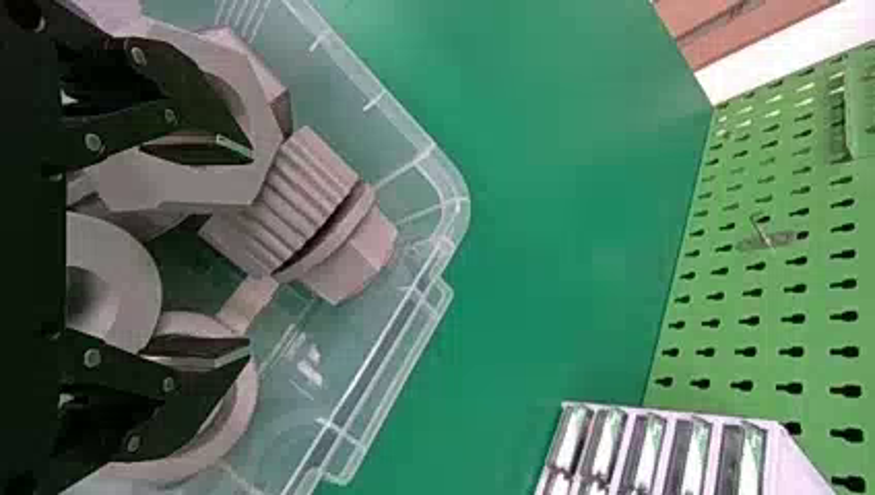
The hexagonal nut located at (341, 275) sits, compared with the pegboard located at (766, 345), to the left in the photo.
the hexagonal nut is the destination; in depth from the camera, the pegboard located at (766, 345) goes closer
